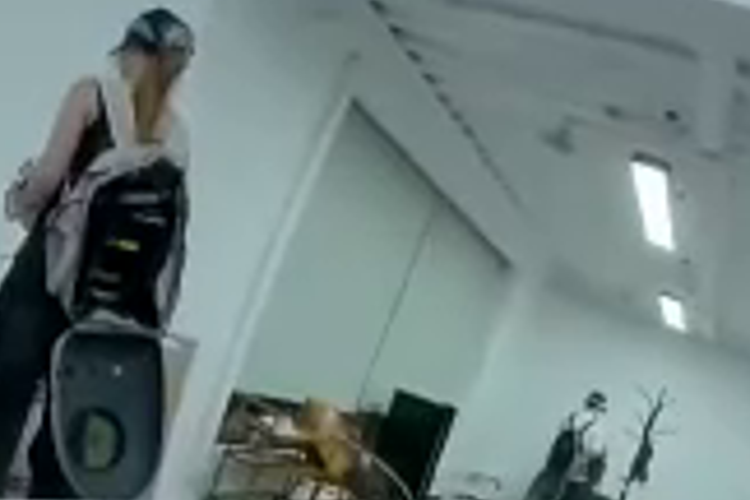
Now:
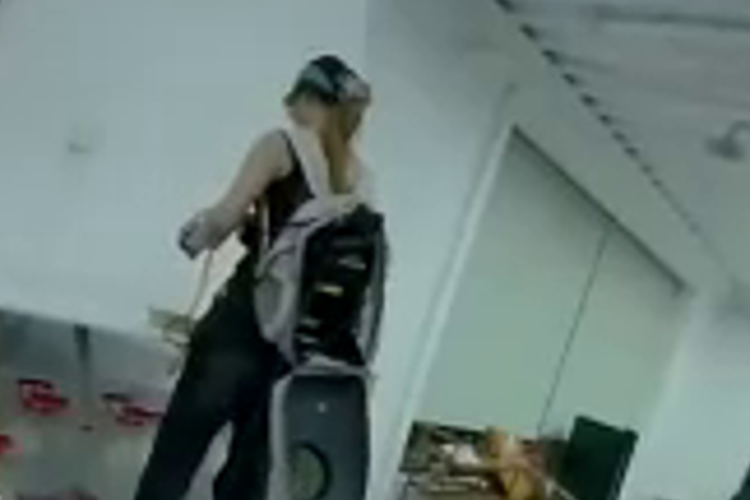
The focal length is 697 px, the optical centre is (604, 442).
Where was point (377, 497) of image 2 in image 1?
[185, 466]
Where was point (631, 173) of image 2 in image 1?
[466, 153]
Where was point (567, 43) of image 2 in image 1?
[412, 22]
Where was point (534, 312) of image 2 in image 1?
[360, 285]
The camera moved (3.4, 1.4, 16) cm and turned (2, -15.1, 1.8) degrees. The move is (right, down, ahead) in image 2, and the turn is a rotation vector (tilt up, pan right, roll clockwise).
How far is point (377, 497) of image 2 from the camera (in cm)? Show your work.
Same point in image 1: (185, 466)
Lens distortion: too large to triangulate
Depth ~ 354.0 cm
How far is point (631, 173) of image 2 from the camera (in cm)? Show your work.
Same point in image 1: (466, 153)
Lens distortion: too large to triangulate
Depth ~ 459.4 cm
